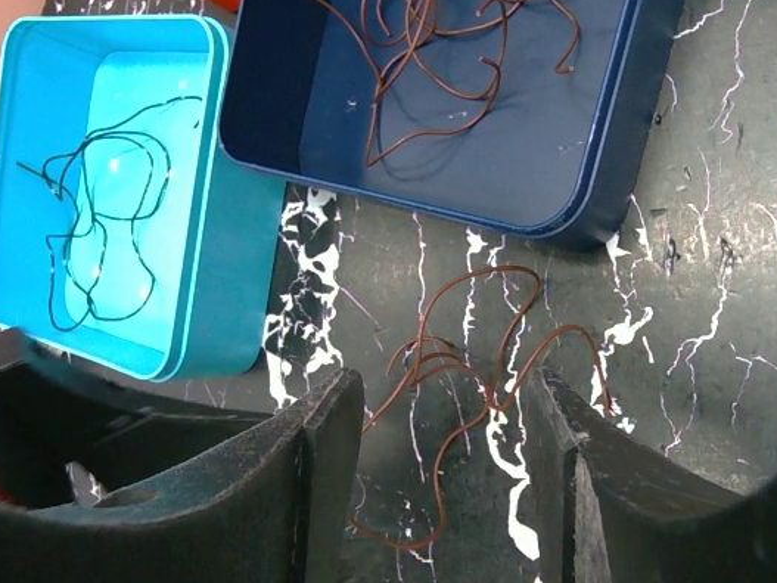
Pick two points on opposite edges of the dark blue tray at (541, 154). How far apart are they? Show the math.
Physical size ≈ 19.3 cm
Edge pixels: (240, 1), (657, 104)
Size in pixels = √((657 - 240)² + (104 - 1)²) = 430 px
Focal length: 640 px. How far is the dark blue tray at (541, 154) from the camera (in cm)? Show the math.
Distance from the camera = focal length × physical size / size in pixels = 640 × 19.3 / 430 = 28.7 cm
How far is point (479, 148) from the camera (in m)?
0.30
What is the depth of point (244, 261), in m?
0.34
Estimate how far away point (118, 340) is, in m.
0.40
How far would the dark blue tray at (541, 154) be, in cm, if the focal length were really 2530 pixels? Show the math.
Distance from the camera = focal length × physical size / size in pixels = 2530 × 19.3 / 430 = 113.6 cm
